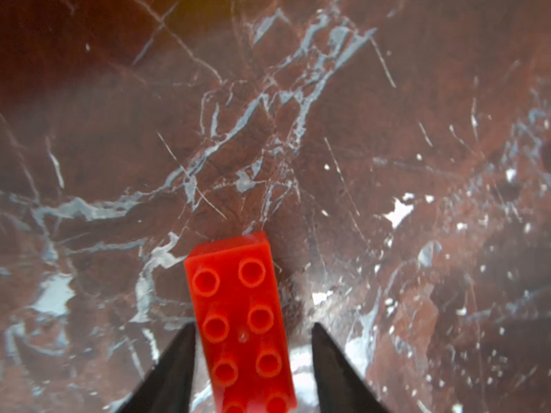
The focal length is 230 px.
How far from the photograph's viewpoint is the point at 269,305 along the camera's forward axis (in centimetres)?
8.2

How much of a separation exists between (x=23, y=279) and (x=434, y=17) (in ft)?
0.670

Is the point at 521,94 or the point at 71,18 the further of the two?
the point at 521,94

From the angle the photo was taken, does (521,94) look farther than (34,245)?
Yes

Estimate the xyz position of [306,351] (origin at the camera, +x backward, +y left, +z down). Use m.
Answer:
(-0.111, -0.014, 0.064)

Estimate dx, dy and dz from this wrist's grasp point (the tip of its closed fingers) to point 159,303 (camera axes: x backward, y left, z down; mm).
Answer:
(-5, 43, -9)

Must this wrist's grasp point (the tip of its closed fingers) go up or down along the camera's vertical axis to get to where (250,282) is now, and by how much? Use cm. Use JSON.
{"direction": "up", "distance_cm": 2.5}

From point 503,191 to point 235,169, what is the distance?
0.119 metres

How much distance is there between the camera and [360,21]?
0.323ft

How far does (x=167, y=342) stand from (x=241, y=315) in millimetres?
48

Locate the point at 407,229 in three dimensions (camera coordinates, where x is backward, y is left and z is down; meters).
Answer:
(-0.110, -0.058, 0.009)

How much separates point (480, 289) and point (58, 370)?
0.198 m

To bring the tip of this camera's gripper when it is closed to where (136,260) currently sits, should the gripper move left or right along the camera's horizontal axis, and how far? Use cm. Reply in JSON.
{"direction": "left", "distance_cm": 5.2}

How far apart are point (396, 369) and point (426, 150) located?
0.096 meters

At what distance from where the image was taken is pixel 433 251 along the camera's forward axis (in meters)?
0.113

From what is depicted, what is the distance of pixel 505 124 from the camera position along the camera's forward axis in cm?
11.1

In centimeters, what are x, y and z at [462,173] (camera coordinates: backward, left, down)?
(-11.1, -8.1, -1.4)

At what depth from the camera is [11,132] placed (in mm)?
85

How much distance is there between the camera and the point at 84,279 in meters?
0.094

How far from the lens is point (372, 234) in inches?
4.28

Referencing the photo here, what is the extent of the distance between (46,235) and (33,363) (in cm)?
5.7

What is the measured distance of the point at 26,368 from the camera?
0.095 metres

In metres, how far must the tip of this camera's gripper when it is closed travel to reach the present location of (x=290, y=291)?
0.024

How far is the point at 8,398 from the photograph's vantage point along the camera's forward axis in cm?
9.5
